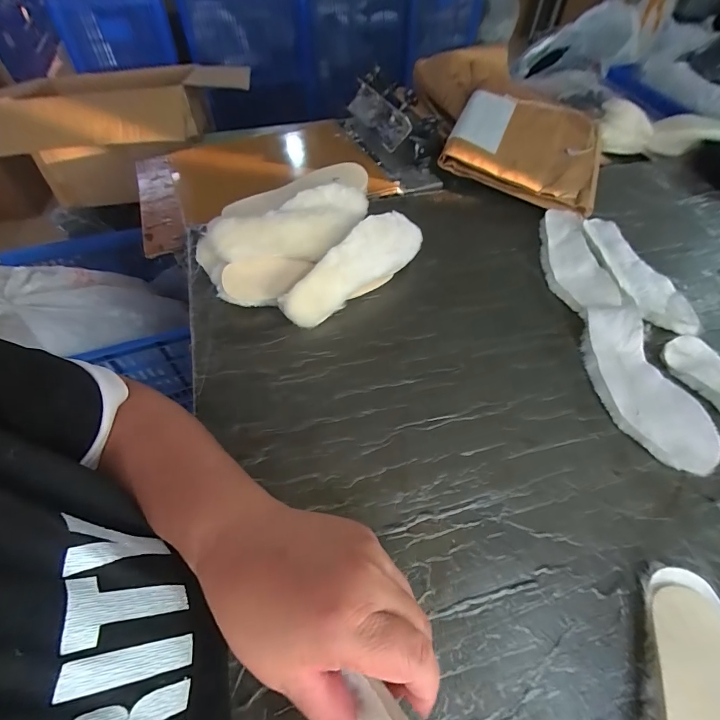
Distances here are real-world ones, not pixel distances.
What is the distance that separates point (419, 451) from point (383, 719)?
10.41 inches

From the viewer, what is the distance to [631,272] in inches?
23.20

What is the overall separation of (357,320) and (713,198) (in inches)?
29.45

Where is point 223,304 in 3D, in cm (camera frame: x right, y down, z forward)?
(-19.3, -7.9, 53.2)

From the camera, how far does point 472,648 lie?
12.84 inches

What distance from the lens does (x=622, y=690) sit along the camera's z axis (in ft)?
1.03

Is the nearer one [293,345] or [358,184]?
[293,345]

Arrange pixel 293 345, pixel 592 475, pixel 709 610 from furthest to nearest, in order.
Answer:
pixel 293 345 > pixel 592 475 > pixel 709 610

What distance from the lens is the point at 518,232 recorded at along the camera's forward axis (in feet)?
2.15

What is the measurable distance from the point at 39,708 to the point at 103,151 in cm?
110.5

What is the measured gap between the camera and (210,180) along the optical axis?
85.6 centimetres

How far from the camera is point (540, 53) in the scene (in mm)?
1181

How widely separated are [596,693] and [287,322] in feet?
1.63

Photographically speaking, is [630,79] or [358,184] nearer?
[358,184]

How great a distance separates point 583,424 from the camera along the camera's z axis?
458 millimetres

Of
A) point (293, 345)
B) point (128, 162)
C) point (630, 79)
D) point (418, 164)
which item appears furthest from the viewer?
point (630, 79)

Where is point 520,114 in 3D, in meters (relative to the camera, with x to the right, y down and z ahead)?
(0.336, -0.516, 0.787)

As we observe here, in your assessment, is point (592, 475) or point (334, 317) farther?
point (334, 317)

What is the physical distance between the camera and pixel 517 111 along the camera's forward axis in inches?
31.05

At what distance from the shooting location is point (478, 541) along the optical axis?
1.237 feet

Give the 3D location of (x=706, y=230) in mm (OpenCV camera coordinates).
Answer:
(615, -230, 664)

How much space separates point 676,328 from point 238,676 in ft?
2.16

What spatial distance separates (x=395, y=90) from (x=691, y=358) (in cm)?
72.7
